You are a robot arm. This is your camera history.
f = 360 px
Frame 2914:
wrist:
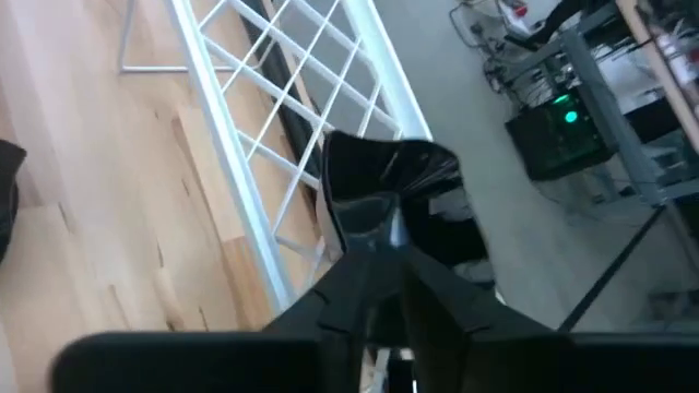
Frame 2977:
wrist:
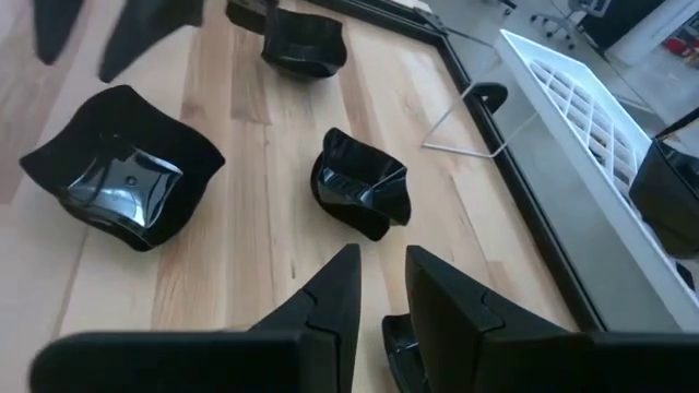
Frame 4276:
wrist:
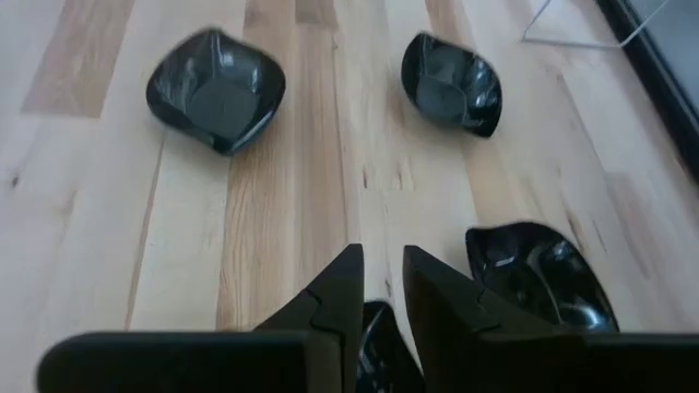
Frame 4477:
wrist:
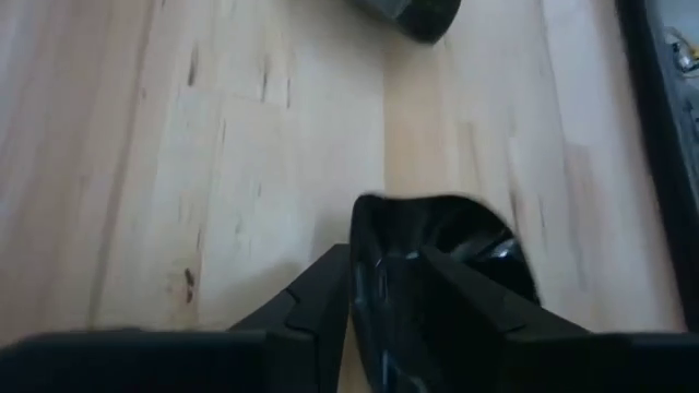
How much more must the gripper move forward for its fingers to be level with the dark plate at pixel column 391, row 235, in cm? 2.0
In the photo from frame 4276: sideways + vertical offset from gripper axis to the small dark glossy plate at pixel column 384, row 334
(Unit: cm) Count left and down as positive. (-0.8, 8.0)
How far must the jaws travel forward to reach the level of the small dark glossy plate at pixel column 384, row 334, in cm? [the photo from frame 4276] 5.7
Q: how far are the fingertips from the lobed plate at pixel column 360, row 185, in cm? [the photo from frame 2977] 23.0
